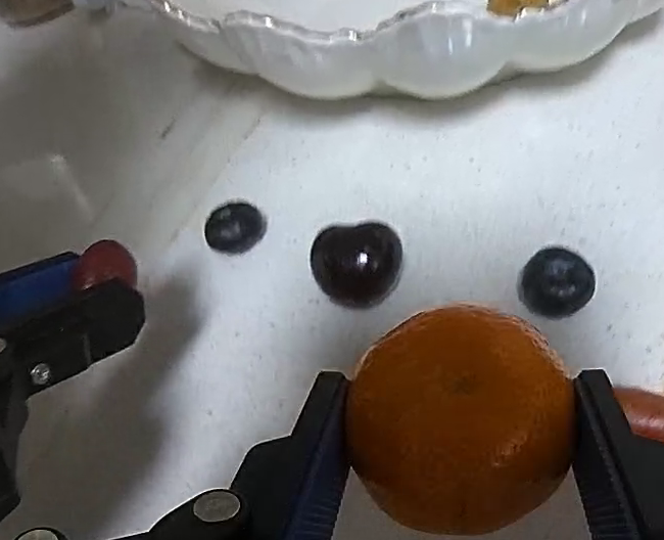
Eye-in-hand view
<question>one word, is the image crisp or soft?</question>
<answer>Soft</answer>
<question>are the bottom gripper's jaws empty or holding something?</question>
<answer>holding an orange citrus fruit</answer>
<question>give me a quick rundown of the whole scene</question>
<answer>A gripper at the bottom holds an orange citrus fruit above a whitish surface, with a dark cherry and two blueberries lying just beyond it. Another gripper at the left has a small reddish round item at its tip, and part of a reddish object shows at the right edge. A white scalloped dish is partly visible at the top.</answer>
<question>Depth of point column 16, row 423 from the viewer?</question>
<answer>0.112m</answer>
